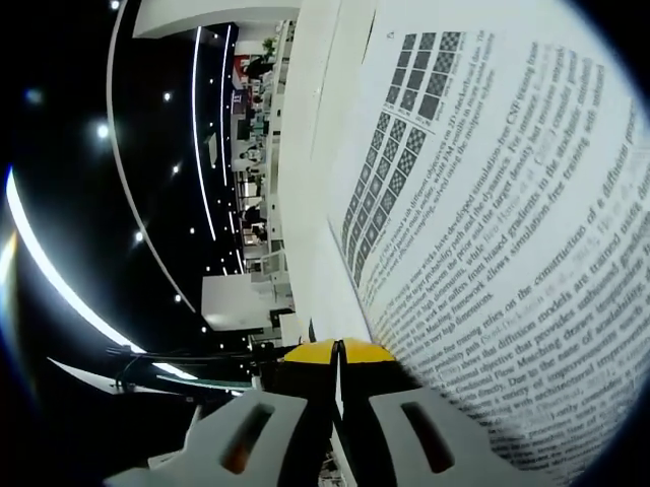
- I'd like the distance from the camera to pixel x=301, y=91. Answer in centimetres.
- 31.2 cm.
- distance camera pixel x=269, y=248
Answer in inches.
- 120.6 in.
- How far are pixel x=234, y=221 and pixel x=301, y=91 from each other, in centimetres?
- 555.0 cm.
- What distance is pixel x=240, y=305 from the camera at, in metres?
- 3.947 m.
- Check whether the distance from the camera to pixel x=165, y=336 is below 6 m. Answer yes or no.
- Yes.
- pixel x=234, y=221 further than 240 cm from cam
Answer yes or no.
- Yes.
